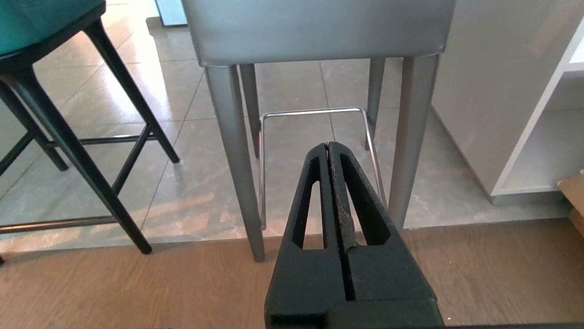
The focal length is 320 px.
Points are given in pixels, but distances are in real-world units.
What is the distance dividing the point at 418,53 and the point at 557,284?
0.676 metres

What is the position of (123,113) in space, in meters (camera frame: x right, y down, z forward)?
(-0.733, -0.225, 1.411)

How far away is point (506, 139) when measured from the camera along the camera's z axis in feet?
2.387

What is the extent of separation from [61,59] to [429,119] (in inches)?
81.33

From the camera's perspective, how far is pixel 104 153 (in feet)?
3.971

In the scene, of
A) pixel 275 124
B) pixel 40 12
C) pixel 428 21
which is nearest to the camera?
pixel 428 21

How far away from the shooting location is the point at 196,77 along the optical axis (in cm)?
162.8

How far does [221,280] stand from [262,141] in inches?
18.16

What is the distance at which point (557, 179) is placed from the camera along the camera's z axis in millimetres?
797

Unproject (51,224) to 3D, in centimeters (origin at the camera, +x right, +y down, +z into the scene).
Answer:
(-59.4, 14.8, 80.1)

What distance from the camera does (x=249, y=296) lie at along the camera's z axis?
770 mm

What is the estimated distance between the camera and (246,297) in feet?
2.521

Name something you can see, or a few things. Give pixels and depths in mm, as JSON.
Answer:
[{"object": "grey stool", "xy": [315, 17], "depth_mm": 442}]

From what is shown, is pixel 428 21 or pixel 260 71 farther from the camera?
pixel 260 71

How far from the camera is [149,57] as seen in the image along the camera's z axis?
1848 mm

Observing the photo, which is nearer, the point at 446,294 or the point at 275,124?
the point at 446,294

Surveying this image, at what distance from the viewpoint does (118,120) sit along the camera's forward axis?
137.4 cm

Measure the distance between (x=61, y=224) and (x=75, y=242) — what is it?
150mm
